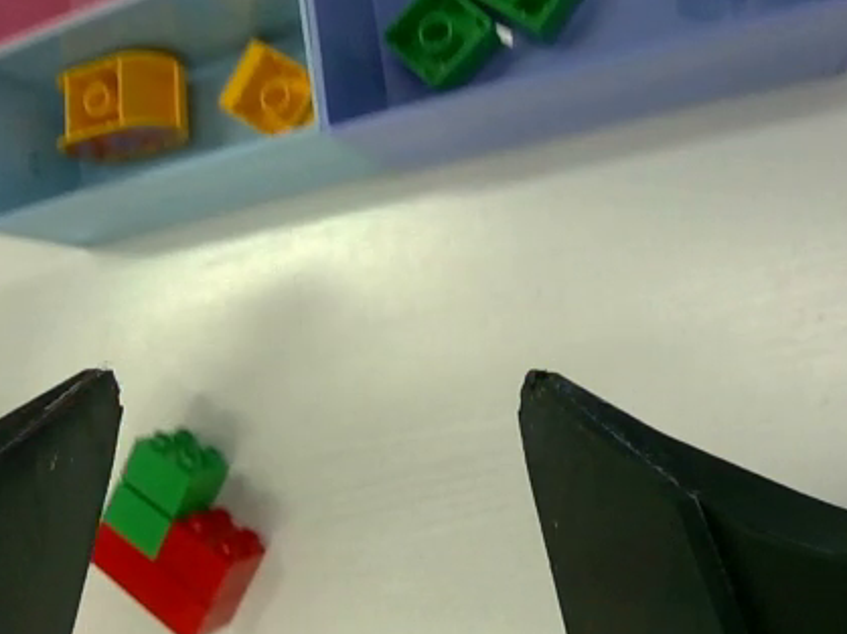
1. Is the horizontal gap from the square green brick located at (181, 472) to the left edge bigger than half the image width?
No.
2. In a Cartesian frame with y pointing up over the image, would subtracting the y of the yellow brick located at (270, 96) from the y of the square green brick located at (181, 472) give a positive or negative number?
Negative.
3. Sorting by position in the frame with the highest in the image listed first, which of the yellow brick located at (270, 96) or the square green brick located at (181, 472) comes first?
The yellow brick.
